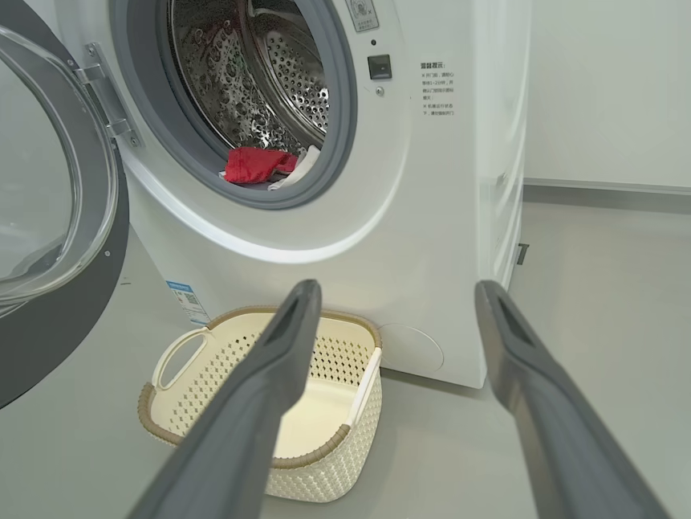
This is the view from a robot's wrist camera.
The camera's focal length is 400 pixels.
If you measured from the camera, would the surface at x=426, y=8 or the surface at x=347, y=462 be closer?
The surface at x=426, y=8.
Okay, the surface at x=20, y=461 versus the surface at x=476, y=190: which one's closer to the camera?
The surface at x=476, y=190.
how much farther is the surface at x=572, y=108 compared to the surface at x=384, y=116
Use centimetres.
About 42.4 cm.
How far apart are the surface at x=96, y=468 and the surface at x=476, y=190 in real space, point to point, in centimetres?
About 68.2 cm.
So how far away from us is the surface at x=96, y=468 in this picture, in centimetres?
About 60.7 cm.
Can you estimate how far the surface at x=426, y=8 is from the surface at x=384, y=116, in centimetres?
About 10.5 cm.
